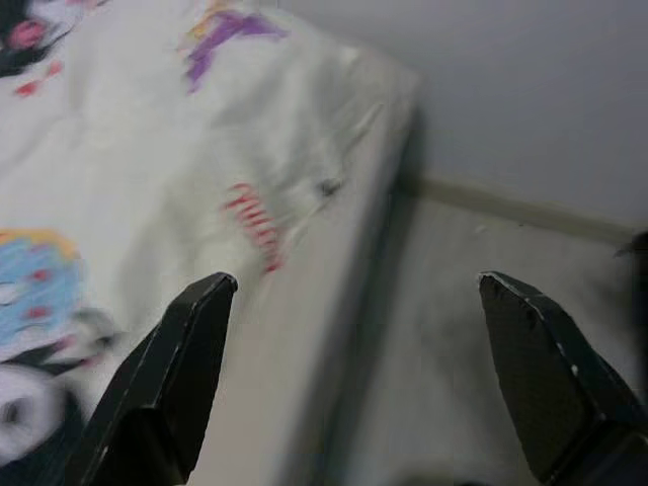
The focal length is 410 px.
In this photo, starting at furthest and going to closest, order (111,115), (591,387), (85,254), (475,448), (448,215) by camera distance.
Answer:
1. (448,215)
2. (475,448)
3. (111,115)
4. (85,254)
5. (591,387)

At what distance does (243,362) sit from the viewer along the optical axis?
37.8 cm

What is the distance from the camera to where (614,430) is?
0.214ft

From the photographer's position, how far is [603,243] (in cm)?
86.1

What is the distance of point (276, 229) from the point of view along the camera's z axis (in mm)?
426

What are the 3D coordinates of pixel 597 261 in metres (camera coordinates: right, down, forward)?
(0.557, 0.032, 0.856)

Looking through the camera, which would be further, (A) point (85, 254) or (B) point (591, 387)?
(A) point (85, 254)

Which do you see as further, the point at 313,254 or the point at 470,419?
the point at 470,419

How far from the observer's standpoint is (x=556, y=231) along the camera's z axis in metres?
0.883

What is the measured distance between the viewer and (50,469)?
1.029 feet

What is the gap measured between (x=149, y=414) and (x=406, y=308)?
796 millimetres

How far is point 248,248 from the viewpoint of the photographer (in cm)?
40.2

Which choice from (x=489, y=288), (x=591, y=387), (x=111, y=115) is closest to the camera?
(x=591, y=387)

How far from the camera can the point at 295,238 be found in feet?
1.422

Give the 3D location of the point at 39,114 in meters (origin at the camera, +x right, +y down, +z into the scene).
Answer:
(-0.289, -0.132, 0.418)

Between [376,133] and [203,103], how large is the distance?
22.1cm

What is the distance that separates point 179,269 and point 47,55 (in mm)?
291

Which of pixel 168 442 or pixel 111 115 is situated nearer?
pixel 168 442

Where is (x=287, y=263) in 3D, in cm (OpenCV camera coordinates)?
(-4.1, 1.8, 42.1)

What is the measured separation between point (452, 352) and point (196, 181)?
0.624 m

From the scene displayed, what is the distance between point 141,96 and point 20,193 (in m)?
0.143

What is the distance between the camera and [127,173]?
1.243 ft

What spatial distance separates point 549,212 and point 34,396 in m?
0.885
